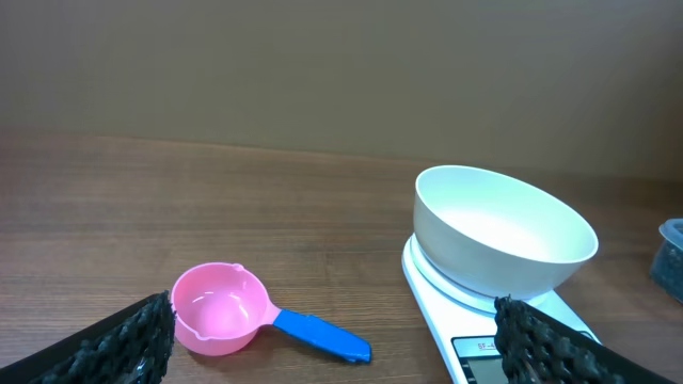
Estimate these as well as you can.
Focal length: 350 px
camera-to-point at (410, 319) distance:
325 millimetres
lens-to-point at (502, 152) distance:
693 millimetres
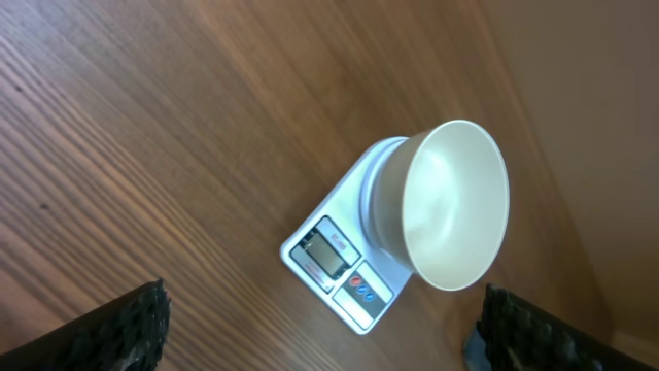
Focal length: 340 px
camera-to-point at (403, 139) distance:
385 millimetres
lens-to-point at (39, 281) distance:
237 millimetres
